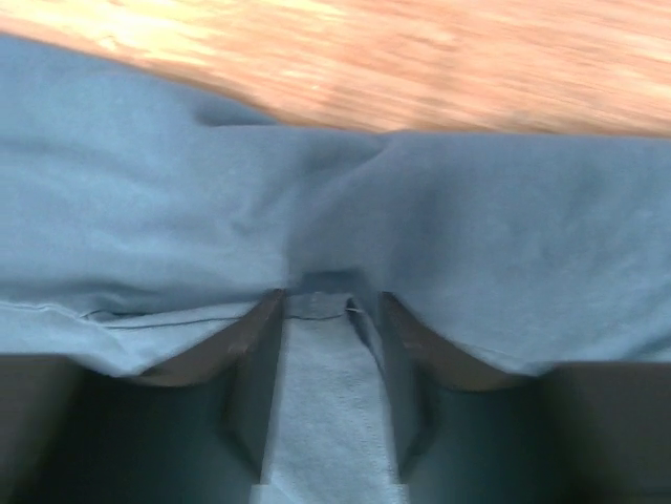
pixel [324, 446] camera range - 7 in
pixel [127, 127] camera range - 6 in
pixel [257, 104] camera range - 6 in
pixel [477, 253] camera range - 6 in
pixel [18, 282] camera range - 8 in
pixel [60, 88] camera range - 6 in
